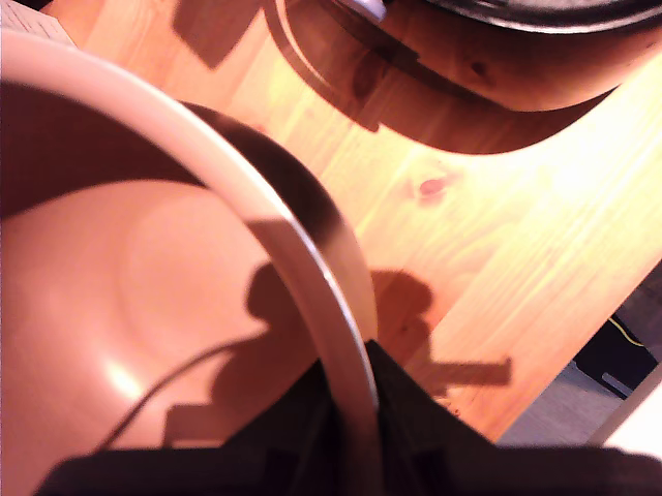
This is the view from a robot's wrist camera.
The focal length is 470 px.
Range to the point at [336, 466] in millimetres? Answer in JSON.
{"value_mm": 104}
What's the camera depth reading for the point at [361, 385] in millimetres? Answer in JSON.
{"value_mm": 97}
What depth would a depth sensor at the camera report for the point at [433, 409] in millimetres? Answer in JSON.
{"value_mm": 91}
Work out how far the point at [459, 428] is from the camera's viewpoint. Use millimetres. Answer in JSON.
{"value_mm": 84}
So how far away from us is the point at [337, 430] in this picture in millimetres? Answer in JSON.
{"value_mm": 101}
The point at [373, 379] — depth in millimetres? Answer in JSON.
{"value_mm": 105}
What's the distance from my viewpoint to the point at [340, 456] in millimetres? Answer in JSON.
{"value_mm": 103}
